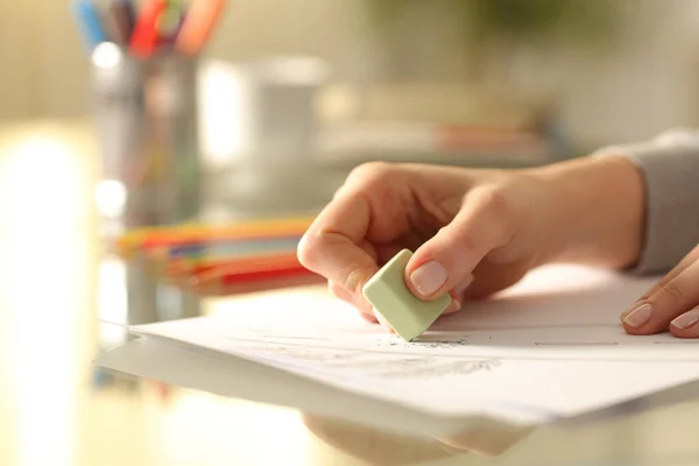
**Question:** What's the depth to the pencil holder seen at (148, 162), in inches? Just the number.
**Answer:** 36.3

**Question:** What's the depth to the pencil lying on desk seen at (211, 233), in inches? Just the number.
**Answer:** 32.3

**Question:** What's the depth to the rectangular eraser seen at (402, 299), in inches? Just the number.
**Answer:** 21.2

**Question:** What's the depth to the spot at pixel (164, 36), in inches? Just the number.
**Answer:** 37.4

**Question:** What's the depth to the spot at pixel (138, 397), in inches? Just the number.
**Answer:** 20.0

**Question:** What's the depth to the spot at pixel (654, 184), in inches? Just the number.
**Answer:** 26.9

**Question:** Camera-to-spot at pixel (395, 273) range, in inches? Just the number.
**Answer:** 21.3

